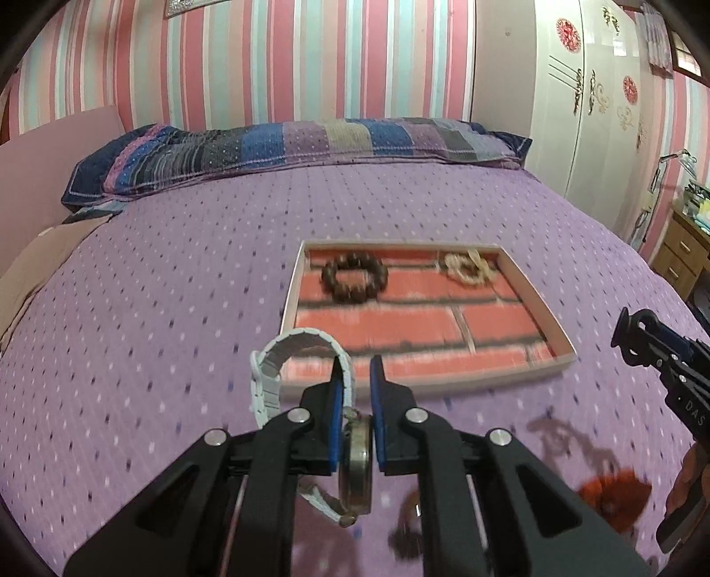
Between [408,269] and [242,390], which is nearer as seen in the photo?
[242,390]

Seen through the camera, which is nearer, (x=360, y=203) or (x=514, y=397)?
(x=514, y=397)

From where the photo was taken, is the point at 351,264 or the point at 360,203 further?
the point at 360,203

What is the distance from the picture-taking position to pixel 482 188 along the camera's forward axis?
765 mm

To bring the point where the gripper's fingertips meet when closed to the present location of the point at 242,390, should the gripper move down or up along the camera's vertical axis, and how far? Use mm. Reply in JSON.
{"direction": "down", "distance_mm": 65}

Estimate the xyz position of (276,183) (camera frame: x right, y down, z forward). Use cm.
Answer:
(-24.2, -33.2, 76.9)

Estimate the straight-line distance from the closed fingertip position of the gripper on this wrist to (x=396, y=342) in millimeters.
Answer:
179

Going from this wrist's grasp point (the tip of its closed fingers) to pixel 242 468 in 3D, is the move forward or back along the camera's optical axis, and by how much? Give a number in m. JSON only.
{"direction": "back", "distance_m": 0.073}

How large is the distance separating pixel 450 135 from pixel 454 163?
0.508 ft

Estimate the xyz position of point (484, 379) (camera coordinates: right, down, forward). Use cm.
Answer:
(12.5, 8.6, 23.5)

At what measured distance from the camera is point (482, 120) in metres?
1.33

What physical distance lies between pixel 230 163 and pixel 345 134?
44.3 centimetres

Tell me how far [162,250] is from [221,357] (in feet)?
1.16

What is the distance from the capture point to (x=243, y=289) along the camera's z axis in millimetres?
370

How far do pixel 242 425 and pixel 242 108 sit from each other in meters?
1.65

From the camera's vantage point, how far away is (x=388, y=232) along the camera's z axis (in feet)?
1.65

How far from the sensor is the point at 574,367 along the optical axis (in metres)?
0.26

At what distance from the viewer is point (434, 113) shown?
1.42m

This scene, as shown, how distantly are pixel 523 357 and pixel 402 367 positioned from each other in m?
0.15

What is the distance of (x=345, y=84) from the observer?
124.4 centimetres

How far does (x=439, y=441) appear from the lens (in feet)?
0.20

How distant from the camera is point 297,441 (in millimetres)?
68

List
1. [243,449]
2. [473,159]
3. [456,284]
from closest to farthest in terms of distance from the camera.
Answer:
1. [243,449]
2. [456,284]
3. [473,159]

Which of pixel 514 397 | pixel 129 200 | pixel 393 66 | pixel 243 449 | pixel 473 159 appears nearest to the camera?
pixel 243 449

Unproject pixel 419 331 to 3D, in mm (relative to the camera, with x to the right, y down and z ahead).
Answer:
(75, 47, 314)

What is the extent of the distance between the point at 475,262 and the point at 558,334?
168 millimetres

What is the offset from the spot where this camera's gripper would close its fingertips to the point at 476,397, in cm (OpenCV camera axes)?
(12.3, 7.3, 11.3)
